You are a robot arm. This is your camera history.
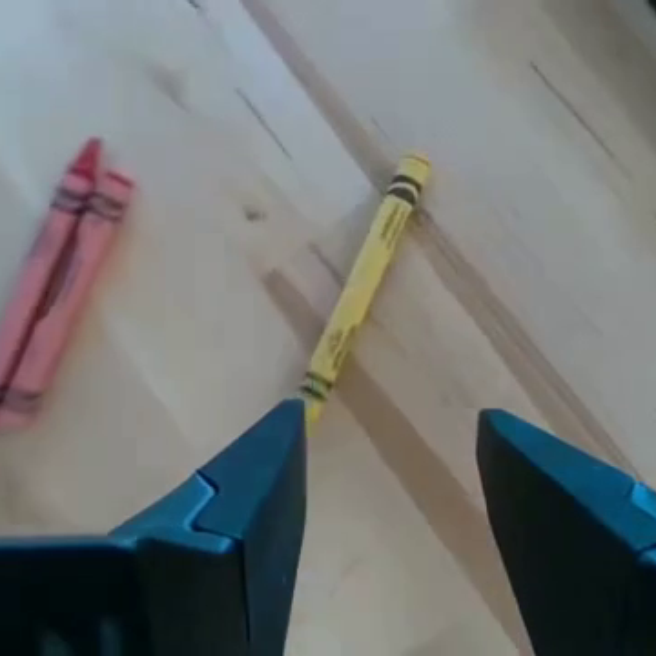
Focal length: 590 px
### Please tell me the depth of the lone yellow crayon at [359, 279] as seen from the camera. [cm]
17.0 centimetres from the camera.

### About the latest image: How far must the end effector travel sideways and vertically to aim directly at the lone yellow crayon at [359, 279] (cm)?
That's 0.8 centimetres to the left and 0.9 centimetres up.

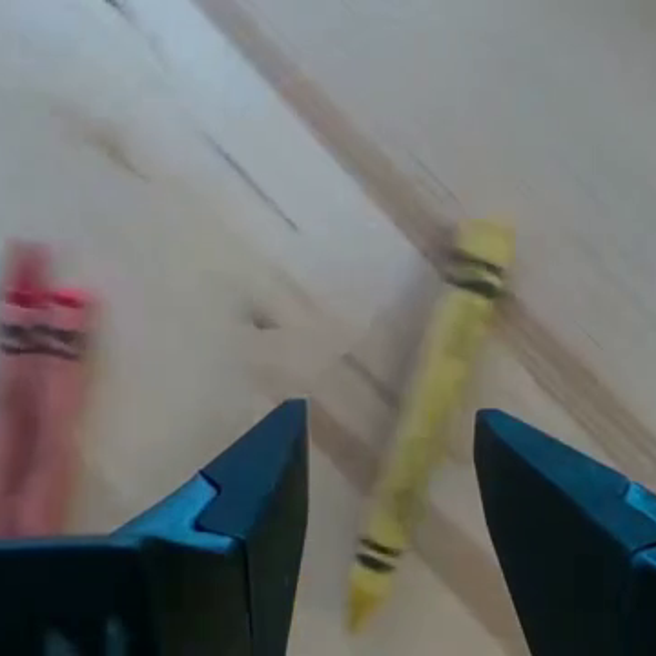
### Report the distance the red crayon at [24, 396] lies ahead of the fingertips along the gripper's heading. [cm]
About 2.5 centimetres.

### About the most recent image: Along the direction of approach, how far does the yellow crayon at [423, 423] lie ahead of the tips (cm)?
1.2 centimetres along the approach axis.

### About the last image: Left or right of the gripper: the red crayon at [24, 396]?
From what I can see, left.

